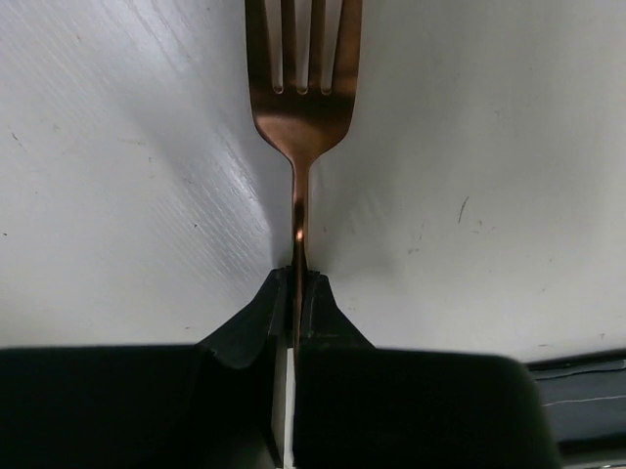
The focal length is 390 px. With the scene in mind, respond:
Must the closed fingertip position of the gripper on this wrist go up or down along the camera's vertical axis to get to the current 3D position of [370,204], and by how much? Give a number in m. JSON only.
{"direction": "up", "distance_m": 0.027}

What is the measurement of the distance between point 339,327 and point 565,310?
0.132 metres

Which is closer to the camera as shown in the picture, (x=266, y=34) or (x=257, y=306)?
(x=266, y=34)

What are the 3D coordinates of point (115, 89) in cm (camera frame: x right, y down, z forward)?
(-5.0, -3.8, 9.7)

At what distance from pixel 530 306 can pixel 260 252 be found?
0.119 meters

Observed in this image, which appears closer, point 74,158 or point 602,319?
point 74,158

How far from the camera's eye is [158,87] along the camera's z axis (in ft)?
0.316

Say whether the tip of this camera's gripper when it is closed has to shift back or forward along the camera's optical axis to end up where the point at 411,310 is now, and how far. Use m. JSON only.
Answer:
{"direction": "forward", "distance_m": 0.020}

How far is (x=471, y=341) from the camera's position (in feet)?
0.623

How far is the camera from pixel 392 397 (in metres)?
0.031

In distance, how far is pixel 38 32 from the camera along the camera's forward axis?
87 mm

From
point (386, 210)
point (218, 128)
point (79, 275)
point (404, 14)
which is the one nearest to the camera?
point (404, 14)

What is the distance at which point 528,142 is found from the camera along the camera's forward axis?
107 millimetres

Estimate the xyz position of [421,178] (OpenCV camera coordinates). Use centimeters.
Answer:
(3.3, -1.8, 11.7)

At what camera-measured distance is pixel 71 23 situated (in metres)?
0.086

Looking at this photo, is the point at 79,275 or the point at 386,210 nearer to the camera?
the point at 386,210

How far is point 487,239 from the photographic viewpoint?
0.136 meters

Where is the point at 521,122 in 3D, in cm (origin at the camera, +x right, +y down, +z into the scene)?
(5.6, -3.1, 10.3)

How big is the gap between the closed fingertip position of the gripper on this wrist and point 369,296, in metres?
0.033

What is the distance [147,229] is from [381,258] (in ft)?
0.279

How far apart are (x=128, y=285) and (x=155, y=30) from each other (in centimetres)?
10.6

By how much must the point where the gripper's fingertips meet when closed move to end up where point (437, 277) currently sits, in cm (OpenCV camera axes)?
(5.6, -0.1, 0.3)

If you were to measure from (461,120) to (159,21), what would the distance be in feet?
0.256

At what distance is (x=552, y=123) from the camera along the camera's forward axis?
0.338 feet

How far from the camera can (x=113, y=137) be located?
107 millimetres

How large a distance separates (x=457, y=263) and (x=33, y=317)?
19.0 centimetres

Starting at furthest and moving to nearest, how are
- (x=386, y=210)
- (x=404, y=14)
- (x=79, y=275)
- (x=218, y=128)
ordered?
1. (x=79, y=275)
2. (x=386, y=210)
3. (x=218, y=128)
4. (x=404, y=14)
